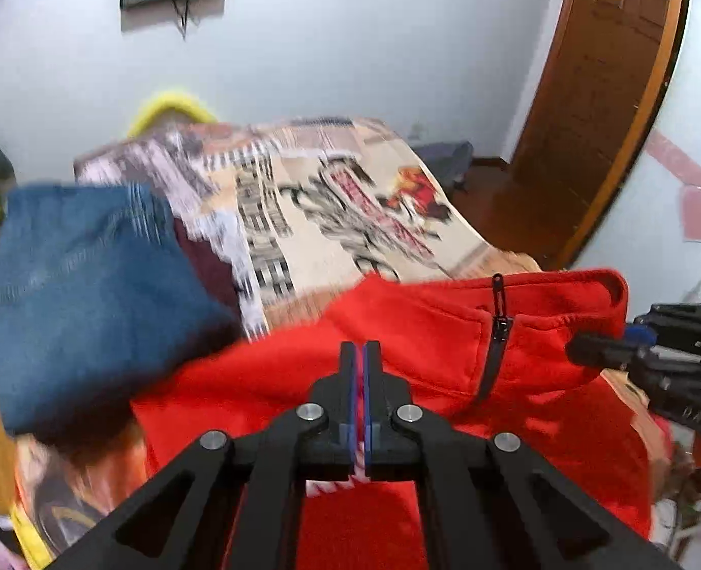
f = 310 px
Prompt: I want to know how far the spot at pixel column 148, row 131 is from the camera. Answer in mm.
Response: 952

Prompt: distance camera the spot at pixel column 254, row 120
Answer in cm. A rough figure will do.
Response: 118

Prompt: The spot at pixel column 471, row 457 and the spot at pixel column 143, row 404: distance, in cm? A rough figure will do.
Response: 25

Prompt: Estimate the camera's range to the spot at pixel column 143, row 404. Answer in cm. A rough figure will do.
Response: 20

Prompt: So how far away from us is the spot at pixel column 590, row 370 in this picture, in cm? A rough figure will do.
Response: 14

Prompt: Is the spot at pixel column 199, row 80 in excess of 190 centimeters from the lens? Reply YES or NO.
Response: NO.

